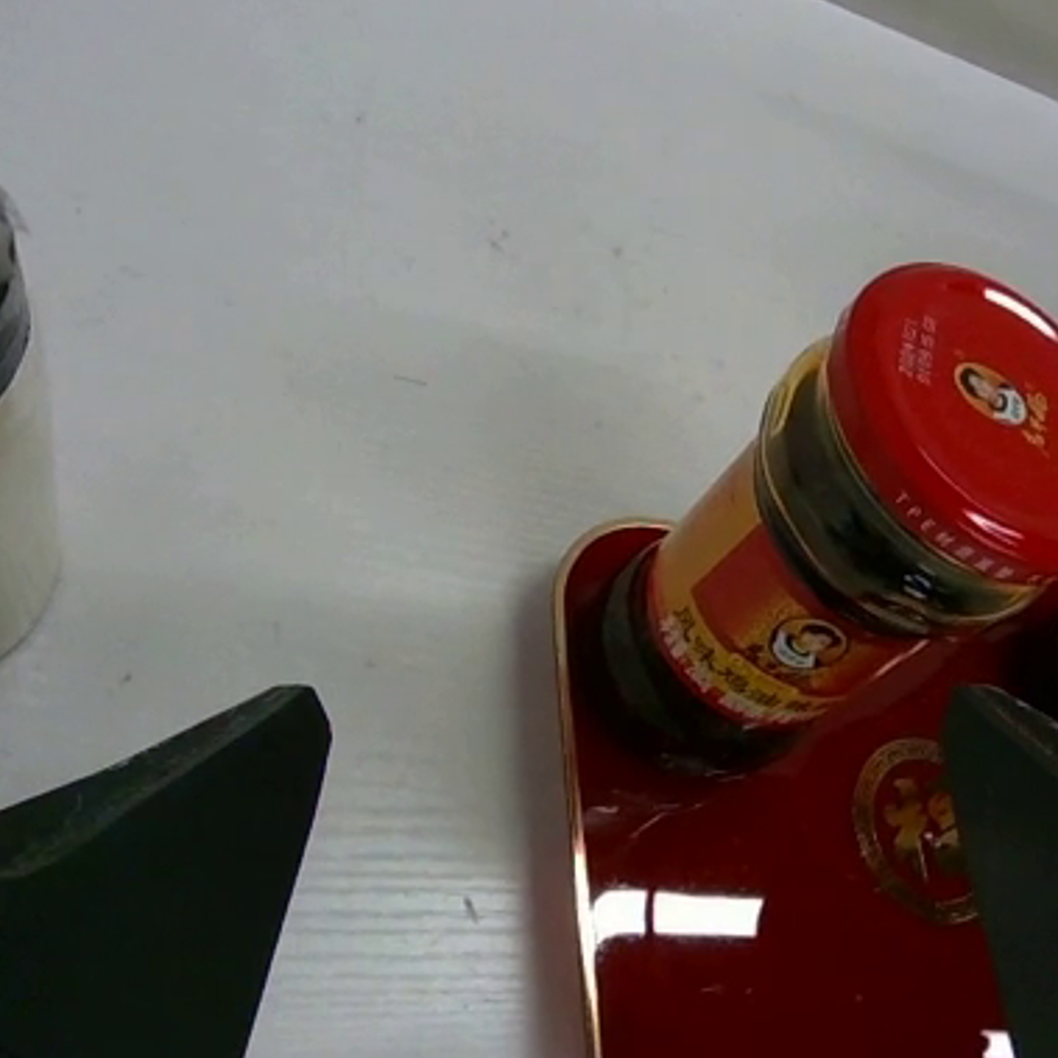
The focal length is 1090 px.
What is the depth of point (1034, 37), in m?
0.571
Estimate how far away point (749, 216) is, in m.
0.412
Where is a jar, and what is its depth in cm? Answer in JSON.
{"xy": [942, 464], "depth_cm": 18.1}
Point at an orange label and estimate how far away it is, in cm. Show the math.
Pixel: (749, 637)
Edge pixels: (681, 522), (831, 702)
Span in the image = sqrt((831 - 681)**2 + (702 - 522)**2) = 234 px
Actual span ~ 5.2 cm
Depth = focal length * actual span / span in the image = 1090 * 5.2 / 234 = 24.2 cm
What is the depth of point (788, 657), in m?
0.228
